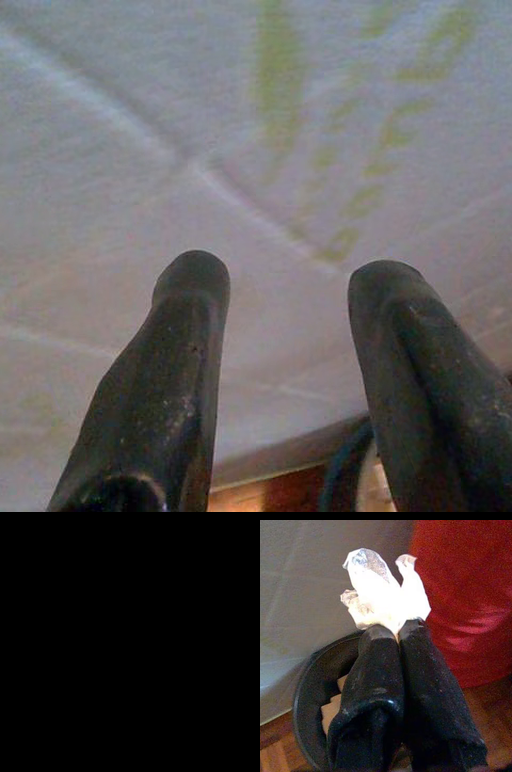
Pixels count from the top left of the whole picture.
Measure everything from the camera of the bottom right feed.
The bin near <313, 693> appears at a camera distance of 49.5 cm.
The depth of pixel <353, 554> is 9.3 cm.
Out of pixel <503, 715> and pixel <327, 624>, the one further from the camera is pixel <503, 715>.
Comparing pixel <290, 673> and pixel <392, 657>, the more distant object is pixel <290, 673>.
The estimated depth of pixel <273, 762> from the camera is 66.1 cm.
